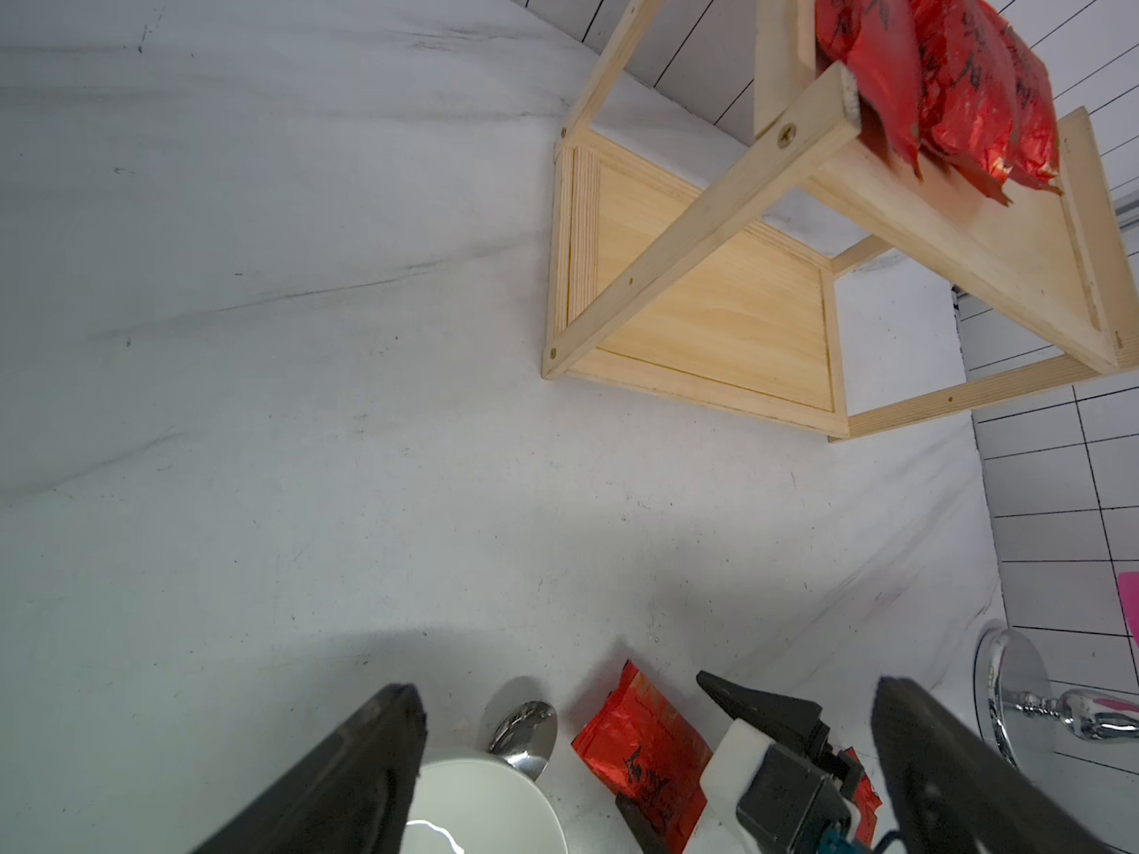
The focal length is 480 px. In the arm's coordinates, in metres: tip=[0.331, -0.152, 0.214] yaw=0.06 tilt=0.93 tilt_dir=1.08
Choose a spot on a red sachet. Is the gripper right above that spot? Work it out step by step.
Red sachet: at (641, 749)
Spot straight below the gripper: (422, 625)
Gap right in the image ≈ 0.122 m
Gap up in the image ≈ -0.067 m
Image right, in the arm's axes = (cos(yaw), sin(yaw)) = (cos(0.06), sin(0.06)) = (0.998, 0.060)
Image up, in the arm's axes = (-sin(yaw), cos(yaw)) = (-0.060, 0.998)
Move = gap right × image right + gap up × image up = 0.122 × (0.998, 0.060) + (-0.067) × (-0.060, 0.998) = (0.126, -0.060) m
Target = tip + move = (0.331, -0.152) + (0.126, -0.060) = (0.457, -0.212) m
Length of the move = √(0.126² + (-0.060)²) = 0.140 m
Lined up (within 0.02 m)? 0.140 ≥ 0.02, so no
